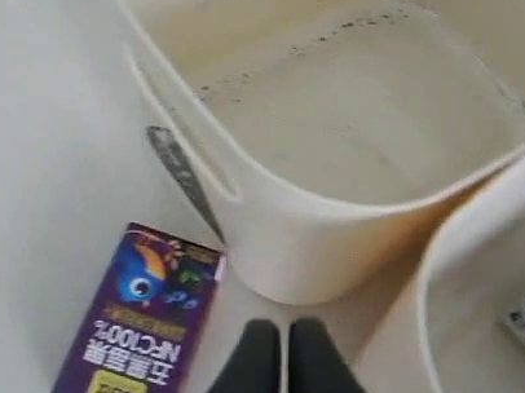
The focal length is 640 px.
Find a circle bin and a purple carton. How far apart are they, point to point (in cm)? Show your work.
Circle bin: at (343, 65), depth: about 40.7 cm
Purple carton: at (133, 348), depth: about 27.8 cm
Difference across the image: about 18.0 cm
Depth difference = 40.7 - 27.8 = 12.9 cm
Straight-line distance = sqrt(difference across the image^2 + depth difference^2) = sqrt(18.0^2 + 12.9^2) = 22.1 cm
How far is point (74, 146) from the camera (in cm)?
35.3
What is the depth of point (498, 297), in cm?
34.2
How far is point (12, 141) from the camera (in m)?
0.350
